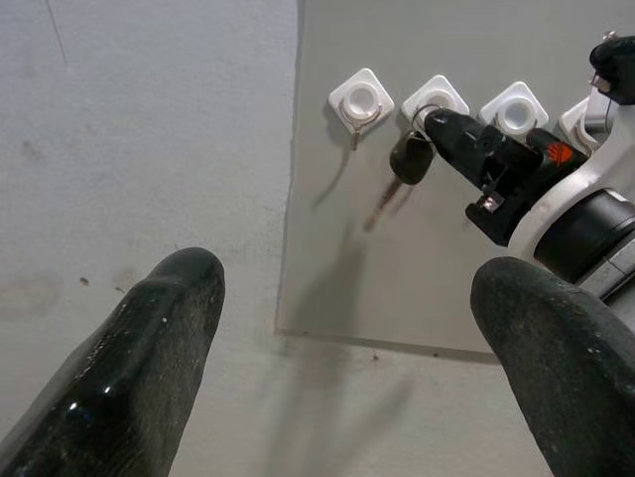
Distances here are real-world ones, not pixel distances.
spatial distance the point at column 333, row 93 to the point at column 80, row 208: 24.6 centimetres
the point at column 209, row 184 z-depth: 35.1 centimetres
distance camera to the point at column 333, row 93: 32.5 centimetres
